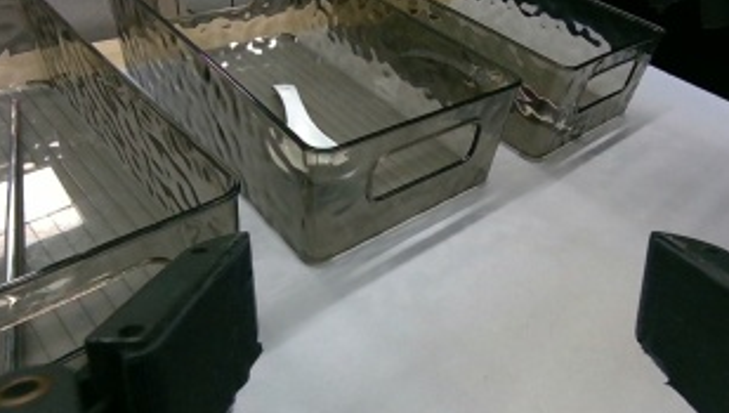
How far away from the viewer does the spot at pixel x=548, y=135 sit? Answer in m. 0.363
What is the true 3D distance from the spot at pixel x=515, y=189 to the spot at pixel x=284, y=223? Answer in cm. 16.4
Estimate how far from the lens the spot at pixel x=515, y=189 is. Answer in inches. 13.7
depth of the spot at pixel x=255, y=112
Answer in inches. 10.1
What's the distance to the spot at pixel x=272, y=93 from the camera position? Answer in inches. 16.1
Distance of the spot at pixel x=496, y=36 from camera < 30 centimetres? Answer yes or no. No
